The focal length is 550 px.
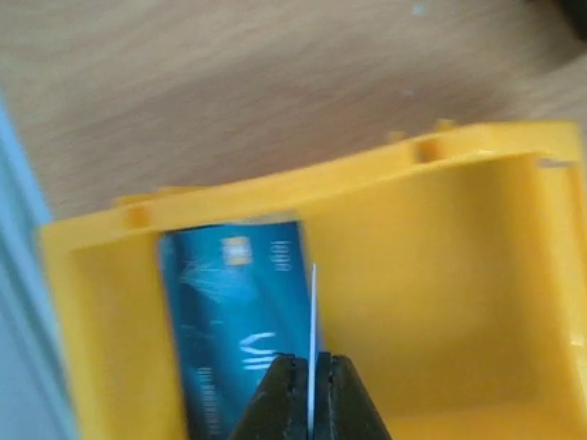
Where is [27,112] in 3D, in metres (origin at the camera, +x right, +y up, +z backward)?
(-0.124, 0.050, -0.257)

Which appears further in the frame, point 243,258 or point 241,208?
point 243,258

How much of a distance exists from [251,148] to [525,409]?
0.155 meters

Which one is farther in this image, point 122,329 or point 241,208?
point 122,329

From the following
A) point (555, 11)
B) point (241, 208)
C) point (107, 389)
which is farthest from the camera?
point (555, 11)

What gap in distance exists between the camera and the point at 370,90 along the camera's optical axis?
0.231 meters

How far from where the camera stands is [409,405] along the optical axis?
23.5 centimetres

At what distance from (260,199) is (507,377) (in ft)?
0.450

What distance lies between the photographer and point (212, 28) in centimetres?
23.9

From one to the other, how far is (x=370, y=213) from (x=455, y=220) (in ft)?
0.114

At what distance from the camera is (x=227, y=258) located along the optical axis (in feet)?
0.716

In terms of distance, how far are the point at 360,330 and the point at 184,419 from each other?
8.2cm

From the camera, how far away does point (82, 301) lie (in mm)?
182

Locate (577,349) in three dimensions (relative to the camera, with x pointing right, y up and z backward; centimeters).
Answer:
(9.4, -4.3, -18.1)

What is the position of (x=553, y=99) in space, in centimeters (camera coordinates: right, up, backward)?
(10.6, 4.9, -21.9)

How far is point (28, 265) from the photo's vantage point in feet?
0.924

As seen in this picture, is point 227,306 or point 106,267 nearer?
point 106,267

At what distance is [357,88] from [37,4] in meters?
0.154

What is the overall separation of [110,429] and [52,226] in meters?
0.070

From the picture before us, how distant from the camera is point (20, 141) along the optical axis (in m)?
0.259

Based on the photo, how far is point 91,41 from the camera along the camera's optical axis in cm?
24.9

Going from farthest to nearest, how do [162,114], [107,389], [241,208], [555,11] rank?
[162,114] → [555,11] → [107,389] → [241,208]

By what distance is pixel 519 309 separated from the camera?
0.740ft
